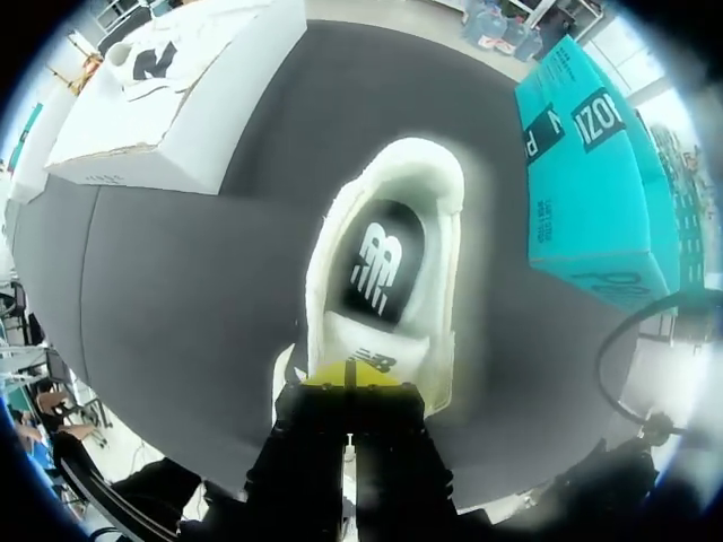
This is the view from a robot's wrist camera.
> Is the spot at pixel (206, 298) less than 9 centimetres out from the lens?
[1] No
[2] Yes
[1]
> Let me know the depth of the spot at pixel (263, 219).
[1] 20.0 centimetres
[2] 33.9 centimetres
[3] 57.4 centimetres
[1]
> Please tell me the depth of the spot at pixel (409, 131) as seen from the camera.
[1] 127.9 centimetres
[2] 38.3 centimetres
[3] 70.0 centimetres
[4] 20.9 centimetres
[4]
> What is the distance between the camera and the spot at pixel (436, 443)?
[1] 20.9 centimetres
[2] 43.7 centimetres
[1]
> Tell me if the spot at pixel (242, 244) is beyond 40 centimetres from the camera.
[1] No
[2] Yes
[1]
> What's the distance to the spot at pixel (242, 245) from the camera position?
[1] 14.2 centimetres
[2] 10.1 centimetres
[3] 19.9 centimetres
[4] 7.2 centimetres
[3]
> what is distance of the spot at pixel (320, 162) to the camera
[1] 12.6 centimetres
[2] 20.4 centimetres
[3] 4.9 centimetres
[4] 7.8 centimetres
[2]
